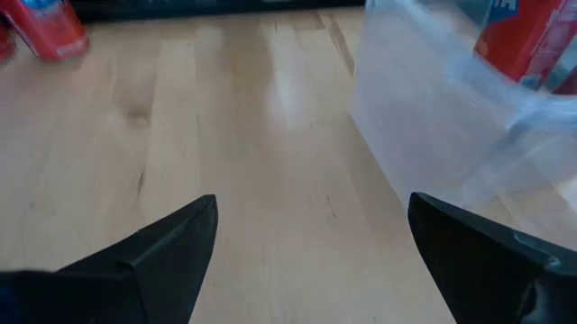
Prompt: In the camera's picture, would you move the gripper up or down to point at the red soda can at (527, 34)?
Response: Up

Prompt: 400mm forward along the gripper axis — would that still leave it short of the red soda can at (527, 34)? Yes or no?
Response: No

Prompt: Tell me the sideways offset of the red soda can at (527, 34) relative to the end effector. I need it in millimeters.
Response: Right by 193mm

